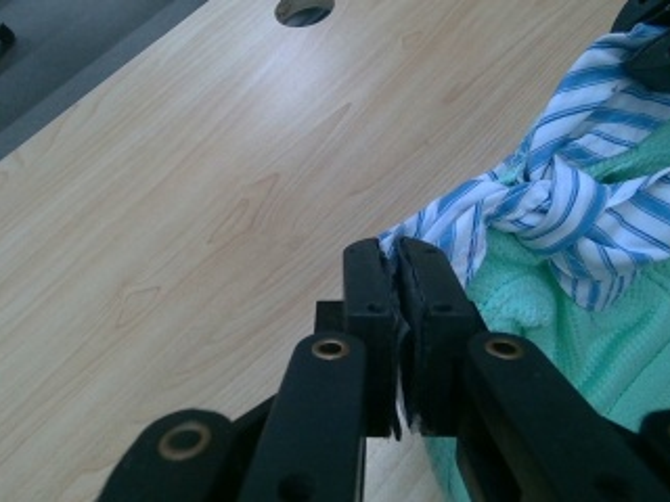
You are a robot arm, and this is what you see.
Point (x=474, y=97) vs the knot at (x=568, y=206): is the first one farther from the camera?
yes
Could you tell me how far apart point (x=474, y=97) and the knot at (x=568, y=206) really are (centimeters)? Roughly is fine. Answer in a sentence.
The straight-line distance between point (x=474, y=97) and the knot at (x=568, y=206) is 22 cm.
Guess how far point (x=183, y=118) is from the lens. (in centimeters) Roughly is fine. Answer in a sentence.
Measured from the camera, point (x=183, y=118) is 33 cm away.
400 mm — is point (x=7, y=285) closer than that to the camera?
yes
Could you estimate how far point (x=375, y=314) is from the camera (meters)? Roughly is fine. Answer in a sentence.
In this image, the depth of point (x=375, y=314) is roughly 0.08 m.
